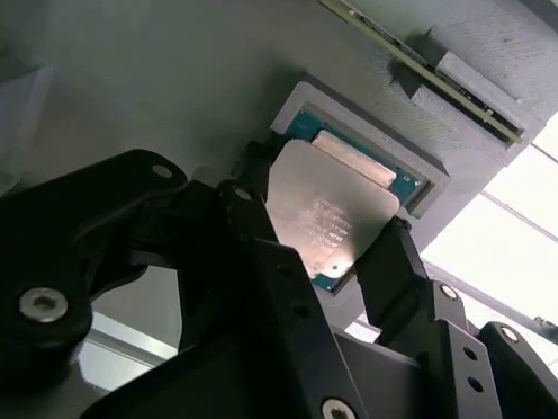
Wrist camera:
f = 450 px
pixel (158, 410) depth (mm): 59
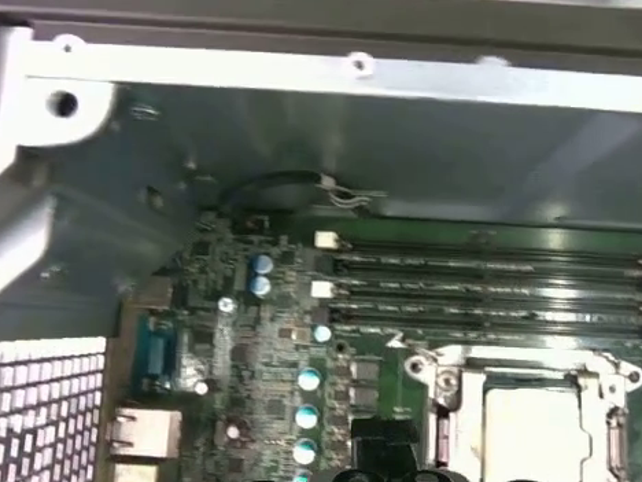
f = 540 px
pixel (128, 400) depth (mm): 216
